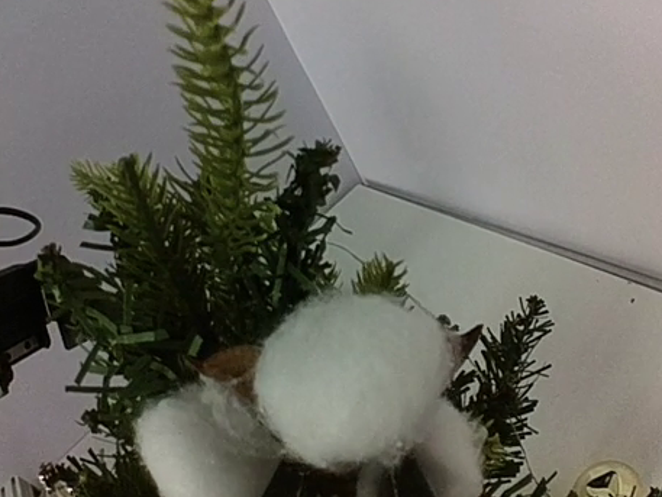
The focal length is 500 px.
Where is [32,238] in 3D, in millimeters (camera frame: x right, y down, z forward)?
(-373, -7, 548)

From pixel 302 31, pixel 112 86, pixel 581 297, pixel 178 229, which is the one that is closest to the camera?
pixel 178 229

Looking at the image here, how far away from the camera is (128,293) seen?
10.8 centimetres

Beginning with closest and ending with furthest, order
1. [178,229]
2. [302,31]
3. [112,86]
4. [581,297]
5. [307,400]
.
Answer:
[307,400] < [178,229] < [581,297] < [112,86] < [302,31]

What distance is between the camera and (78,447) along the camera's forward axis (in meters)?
0.66

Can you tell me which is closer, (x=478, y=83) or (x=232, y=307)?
(x=232, y=307)

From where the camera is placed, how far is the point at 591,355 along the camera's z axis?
430 mm

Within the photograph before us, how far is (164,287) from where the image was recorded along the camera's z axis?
0.366 feet

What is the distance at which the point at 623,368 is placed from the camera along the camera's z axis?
0.40 metres

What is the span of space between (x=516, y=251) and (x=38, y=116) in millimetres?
594

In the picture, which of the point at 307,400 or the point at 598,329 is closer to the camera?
the point at 307,400

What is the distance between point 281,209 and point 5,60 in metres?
0.55

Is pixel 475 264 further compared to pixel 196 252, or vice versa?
pixel 475 264

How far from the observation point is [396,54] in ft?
1.75

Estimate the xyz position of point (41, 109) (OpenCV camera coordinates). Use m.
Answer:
(-0.346, -0.158, 0.508)

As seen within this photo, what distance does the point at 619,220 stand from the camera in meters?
0.45

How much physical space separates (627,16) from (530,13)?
0.292 ft

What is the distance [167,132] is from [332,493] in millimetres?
597

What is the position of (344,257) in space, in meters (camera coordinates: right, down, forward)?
(0.019, 0.012, 0.709)

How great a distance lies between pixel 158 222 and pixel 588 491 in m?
0.36

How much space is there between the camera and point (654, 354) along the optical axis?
0.40m

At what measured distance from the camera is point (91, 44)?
518mm

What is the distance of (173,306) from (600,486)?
34.2 centimetres
